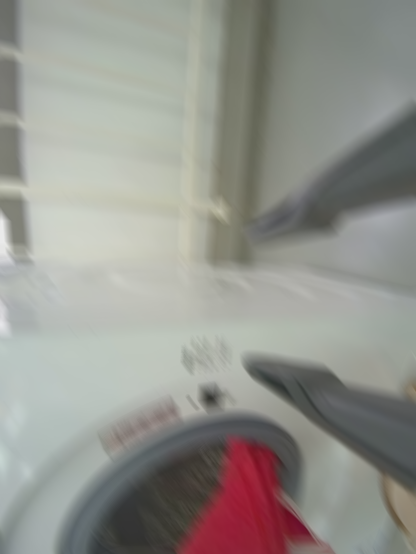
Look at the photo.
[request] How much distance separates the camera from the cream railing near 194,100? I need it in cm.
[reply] 106.1 centimetres
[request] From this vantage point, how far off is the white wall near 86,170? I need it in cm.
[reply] 100.6 centimetres
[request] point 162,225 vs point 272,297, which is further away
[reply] point 162,225
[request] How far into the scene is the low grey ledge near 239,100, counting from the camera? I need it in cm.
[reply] 110.3 centimetres
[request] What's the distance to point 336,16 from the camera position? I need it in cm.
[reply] 77.5 centimetres
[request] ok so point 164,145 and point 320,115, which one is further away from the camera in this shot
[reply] point 164,145
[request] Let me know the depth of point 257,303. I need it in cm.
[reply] 35.1 centimetres
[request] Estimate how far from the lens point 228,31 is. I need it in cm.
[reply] 119.4 centimetres
